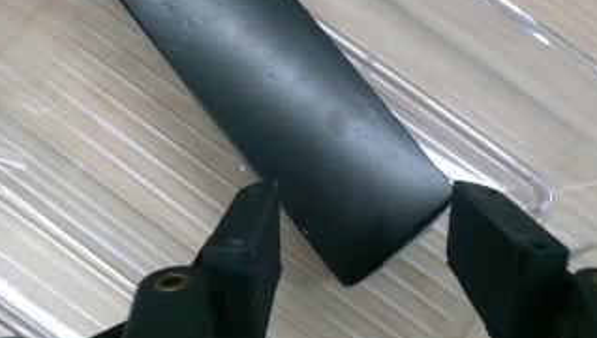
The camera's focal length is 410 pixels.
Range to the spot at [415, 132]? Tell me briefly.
From the viewpoint of this photo, the spot at [415, 132] is 19.7 cm away.
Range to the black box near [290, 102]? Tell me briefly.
From the viewpoint of this photo, the black box near [290, 102] is 12.9 cm away.
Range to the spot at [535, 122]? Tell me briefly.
From the viewpoint of this photo, the spot at [535, 122] is 20.0 cm away.
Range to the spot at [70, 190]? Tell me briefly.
From the viewpoint of this photo, the spot at [70, 190] is 18.8 cm away.
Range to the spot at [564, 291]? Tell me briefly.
From the viewpoint of this photo, the spot at [564, 291] is 6.7 cm away.
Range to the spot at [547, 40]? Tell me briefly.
From the viewpoint of this photo, the spot at [547, 40] is 20.9 cm away.
